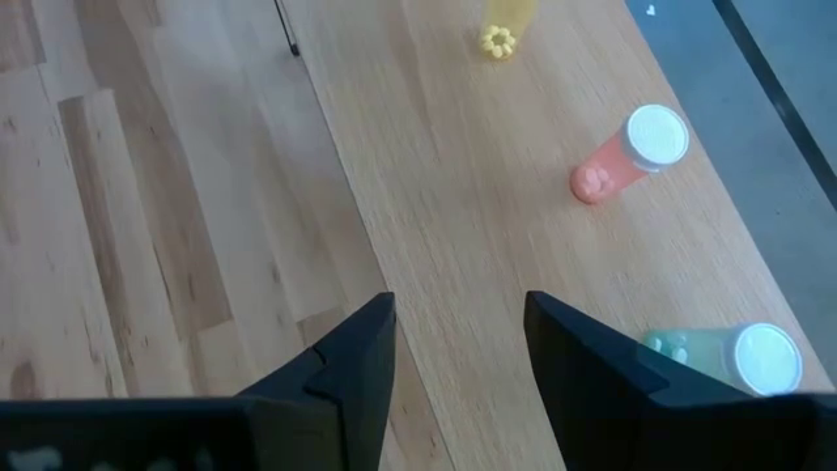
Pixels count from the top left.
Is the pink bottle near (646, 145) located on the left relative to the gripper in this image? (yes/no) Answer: no
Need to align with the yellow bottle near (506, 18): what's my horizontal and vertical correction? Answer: right 3.1 cm, then up 8.5 cm
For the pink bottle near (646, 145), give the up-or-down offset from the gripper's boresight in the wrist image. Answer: up 3.0 cm
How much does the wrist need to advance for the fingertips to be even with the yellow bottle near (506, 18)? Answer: approx. 15.2 cm
